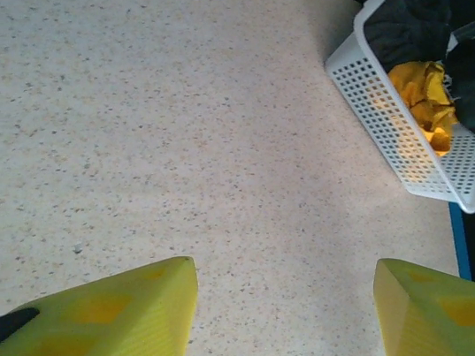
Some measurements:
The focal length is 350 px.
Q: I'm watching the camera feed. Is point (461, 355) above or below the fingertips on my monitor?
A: below
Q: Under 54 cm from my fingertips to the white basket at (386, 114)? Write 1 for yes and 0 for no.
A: 1
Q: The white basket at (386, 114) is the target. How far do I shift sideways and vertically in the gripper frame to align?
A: right 14.3 cm / down 10.6 cm
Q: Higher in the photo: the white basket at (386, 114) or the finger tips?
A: the white basket at (386, 114)
